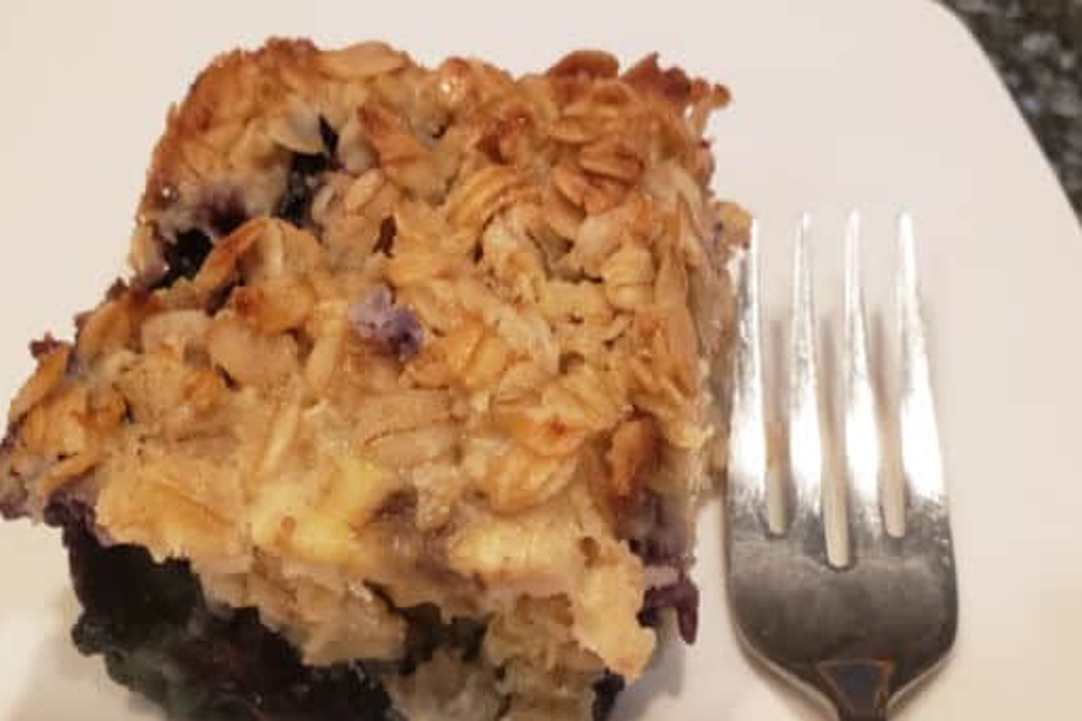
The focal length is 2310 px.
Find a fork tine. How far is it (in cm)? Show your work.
Pixel: (859, 405)
Edges: (855, 211), (863, 553)
Span in pixels = √((863 − 855)² + (553 − 211)²) = 342 px
True span ≈ 4.3 cm
Depth = focal length × true span ÷ span in pixels = 2310 × 4.3 ÷ 342 = 29.0 cm
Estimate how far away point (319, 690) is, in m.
0.276
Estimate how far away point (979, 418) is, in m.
0.294
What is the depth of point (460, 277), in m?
0.264
